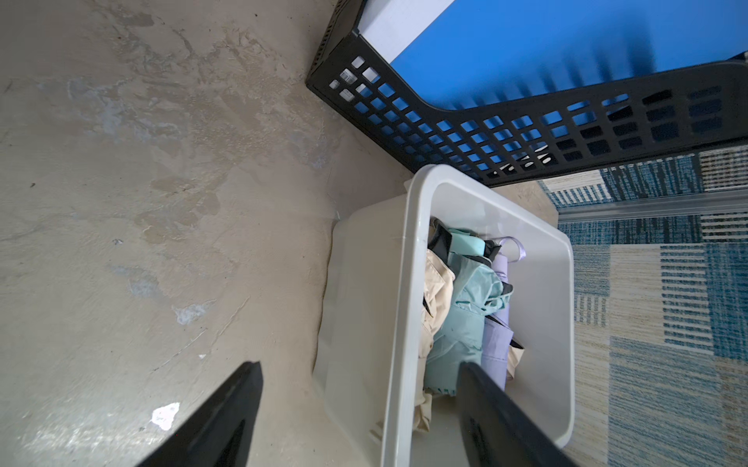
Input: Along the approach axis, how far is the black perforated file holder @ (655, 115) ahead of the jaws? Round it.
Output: 16 cm in the pointing direction.
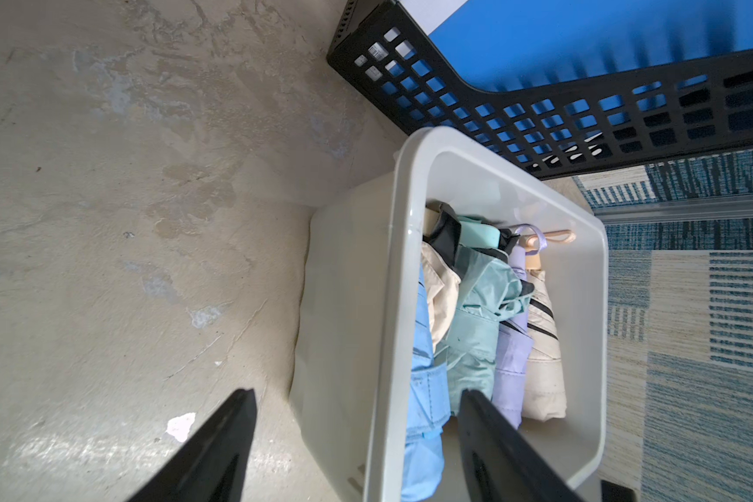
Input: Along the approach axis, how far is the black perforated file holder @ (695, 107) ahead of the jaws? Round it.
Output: 17 cm in the pointing direction.
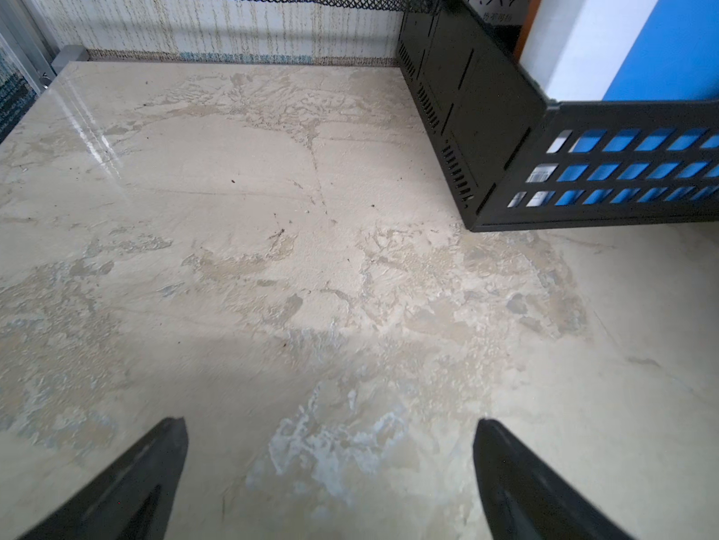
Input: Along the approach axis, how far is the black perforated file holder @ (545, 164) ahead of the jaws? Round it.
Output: 12 cm in the pointing direction.
